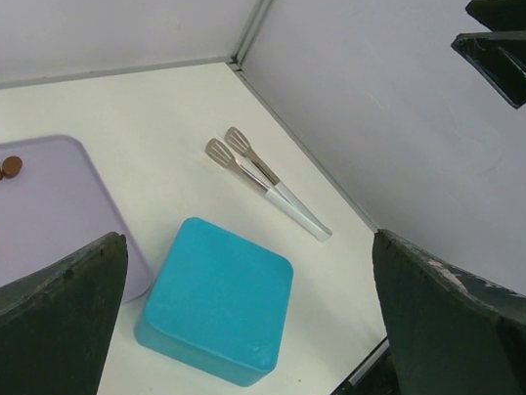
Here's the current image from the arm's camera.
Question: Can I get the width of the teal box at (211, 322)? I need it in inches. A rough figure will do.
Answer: 7in

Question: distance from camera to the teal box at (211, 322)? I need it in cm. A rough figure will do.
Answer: 54cm

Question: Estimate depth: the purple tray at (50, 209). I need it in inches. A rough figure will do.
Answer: 24in

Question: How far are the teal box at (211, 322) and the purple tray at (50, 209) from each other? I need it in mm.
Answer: 286mm

